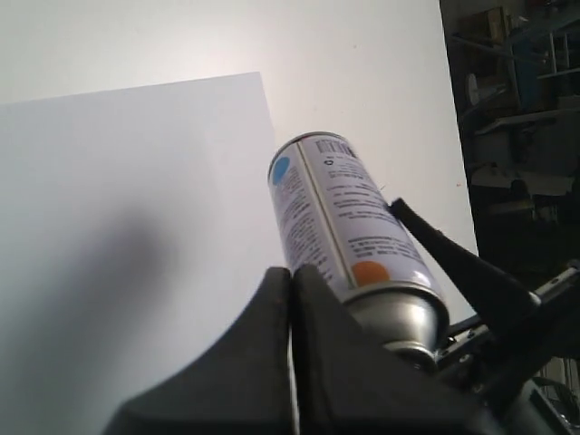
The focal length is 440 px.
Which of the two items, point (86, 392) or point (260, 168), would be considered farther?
point (260, 168)

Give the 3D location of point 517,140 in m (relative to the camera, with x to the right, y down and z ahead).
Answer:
(1.732, -0.434, 3.399)

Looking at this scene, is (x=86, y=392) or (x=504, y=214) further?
(x=504, y=214)

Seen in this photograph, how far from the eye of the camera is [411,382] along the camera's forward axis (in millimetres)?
64

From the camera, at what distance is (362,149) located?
1.609 ft

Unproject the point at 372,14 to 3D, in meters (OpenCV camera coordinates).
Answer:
(0.099, -0.214, 0.528)

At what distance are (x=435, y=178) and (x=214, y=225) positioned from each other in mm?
429

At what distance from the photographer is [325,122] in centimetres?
43.7

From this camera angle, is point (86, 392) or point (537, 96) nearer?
point (86, 392)

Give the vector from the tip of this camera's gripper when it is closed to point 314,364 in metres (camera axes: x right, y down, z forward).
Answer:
(0.002, -0.005, -0.048)

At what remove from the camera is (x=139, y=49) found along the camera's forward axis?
0.279 meters

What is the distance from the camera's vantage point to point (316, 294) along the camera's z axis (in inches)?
3.88

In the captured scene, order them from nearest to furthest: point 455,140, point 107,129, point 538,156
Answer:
point 107,129
point 455,140
point 538,156

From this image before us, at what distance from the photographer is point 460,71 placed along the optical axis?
3350 millimetres

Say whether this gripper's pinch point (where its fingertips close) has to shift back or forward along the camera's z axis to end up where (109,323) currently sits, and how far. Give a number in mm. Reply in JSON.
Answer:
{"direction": "forward", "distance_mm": 135}

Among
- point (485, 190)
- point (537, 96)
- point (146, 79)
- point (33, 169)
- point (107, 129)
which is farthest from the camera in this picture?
point (537, 96)

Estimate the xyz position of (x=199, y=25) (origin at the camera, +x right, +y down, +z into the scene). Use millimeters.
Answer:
(-63, -122, 319)

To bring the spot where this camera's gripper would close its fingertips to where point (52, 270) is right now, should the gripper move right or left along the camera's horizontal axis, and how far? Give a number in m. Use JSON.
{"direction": "left", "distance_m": 0.123}

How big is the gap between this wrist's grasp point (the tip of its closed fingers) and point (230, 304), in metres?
0.216

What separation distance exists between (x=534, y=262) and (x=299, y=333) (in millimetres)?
2287

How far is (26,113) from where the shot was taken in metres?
0.227

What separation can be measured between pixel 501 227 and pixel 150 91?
2314 millimetres

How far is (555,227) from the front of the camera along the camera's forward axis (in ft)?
6.909

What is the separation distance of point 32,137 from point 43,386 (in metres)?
0.126

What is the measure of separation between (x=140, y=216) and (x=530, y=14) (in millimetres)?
3557

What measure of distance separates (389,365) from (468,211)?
73.9 cm

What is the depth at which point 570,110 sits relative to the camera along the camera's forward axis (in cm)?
316.4
